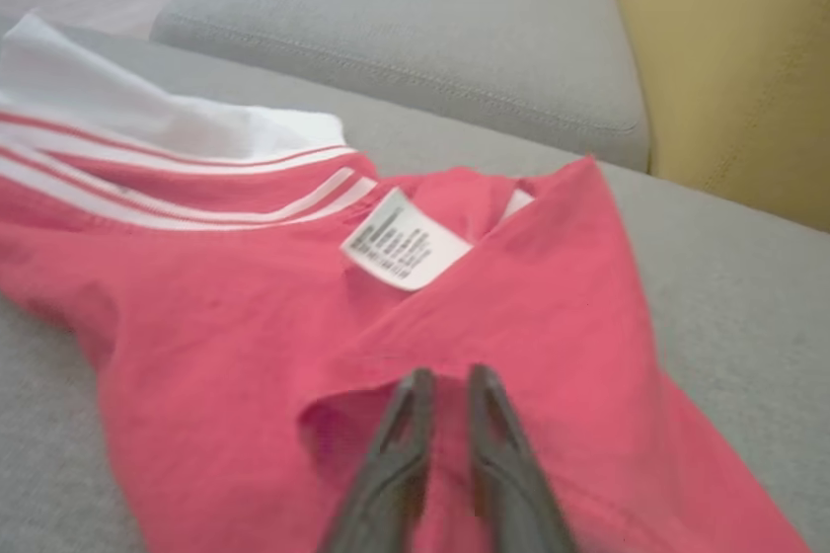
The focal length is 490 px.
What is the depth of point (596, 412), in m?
0.110
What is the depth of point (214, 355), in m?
0.127
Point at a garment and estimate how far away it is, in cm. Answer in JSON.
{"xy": [147, 207], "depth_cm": 17.5}
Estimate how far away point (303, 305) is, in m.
0.149
